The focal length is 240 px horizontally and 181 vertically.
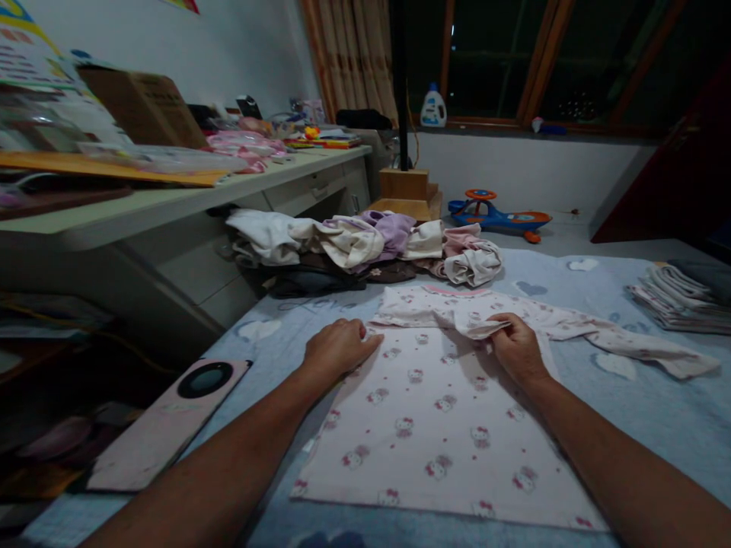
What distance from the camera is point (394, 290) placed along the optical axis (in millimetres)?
510

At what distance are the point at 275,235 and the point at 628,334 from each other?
26.96 inches

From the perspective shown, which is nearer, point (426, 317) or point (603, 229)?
point (426, 317)

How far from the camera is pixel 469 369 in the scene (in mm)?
341

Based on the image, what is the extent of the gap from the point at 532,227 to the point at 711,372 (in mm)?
1685

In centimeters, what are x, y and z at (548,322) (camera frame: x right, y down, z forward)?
(34.6, 12.7, 38.1)

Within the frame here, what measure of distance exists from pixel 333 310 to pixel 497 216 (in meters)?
1.757

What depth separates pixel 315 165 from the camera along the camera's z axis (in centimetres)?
77.7

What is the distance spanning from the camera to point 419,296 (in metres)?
0.499

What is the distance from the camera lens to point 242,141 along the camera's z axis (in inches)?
29.22

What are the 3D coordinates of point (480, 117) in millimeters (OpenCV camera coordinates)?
(831, -1552, 1557)

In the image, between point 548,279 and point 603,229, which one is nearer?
point 548,279

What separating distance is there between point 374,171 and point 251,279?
1.033 meters

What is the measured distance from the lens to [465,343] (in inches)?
15.03

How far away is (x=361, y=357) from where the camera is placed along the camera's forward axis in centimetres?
36.7

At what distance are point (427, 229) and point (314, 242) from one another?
248mm

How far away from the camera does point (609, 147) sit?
1.258m

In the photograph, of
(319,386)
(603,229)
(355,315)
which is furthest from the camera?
(603,229)

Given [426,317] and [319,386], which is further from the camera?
[426,317]

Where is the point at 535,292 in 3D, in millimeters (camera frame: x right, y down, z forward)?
(384, 60, 462)

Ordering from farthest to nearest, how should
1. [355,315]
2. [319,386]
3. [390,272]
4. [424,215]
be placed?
[424,215], [390,272], [355,315], [319,386]

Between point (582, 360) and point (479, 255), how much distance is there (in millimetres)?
320

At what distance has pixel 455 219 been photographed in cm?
186.1
